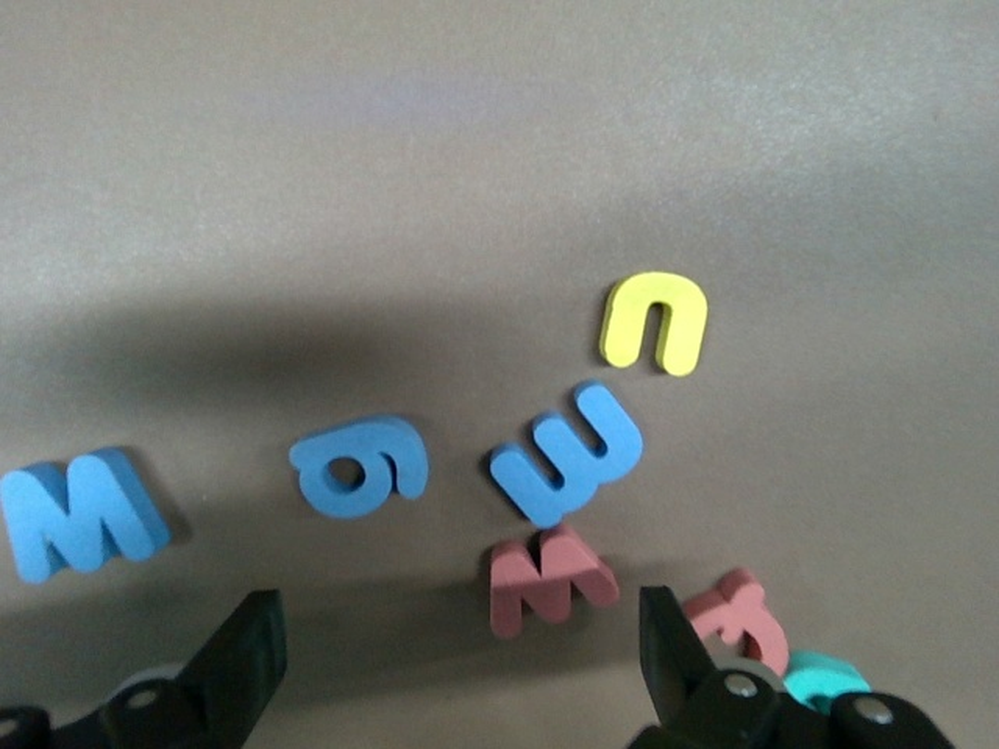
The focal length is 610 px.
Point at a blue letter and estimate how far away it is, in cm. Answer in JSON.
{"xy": [88, 515], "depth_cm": 15.7}
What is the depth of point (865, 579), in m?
0.17
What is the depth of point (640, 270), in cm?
15.0
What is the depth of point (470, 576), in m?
0.17
